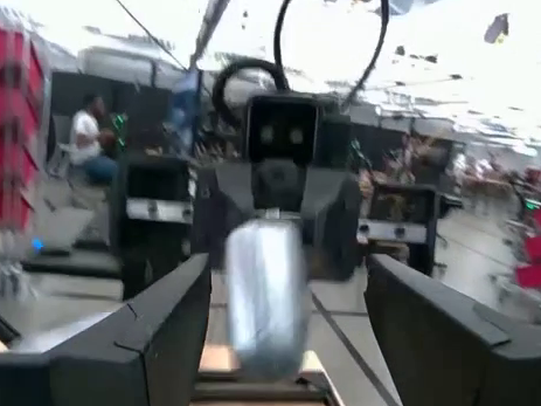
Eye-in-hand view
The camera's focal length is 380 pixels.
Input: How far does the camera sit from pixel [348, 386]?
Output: The distance between the lens and pixel [348, 386] is 7.5 ft.
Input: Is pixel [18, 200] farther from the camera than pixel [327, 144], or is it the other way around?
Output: Out of pixel [18, 200] and pixel [327, 144], the one further from the camera is pixel [18, 200].
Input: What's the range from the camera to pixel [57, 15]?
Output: As far as I can tell, pixel [57, 15] is 13.1 ft from the camera.
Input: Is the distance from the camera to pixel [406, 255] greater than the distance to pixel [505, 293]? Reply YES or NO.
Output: NO
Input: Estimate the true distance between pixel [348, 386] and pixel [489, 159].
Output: The vector from pixel [348, 386] to pixel [489, 159] has a length of 11.2 ft.
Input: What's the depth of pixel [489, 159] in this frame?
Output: Relative to the camera, pixel [489, 159] sits at a depth of 14.7 ft.
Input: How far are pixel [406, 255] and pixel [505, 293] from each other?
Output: A string stretched from pixel [406, 255] to pixel [505, 293] would measure 14.9 ft.
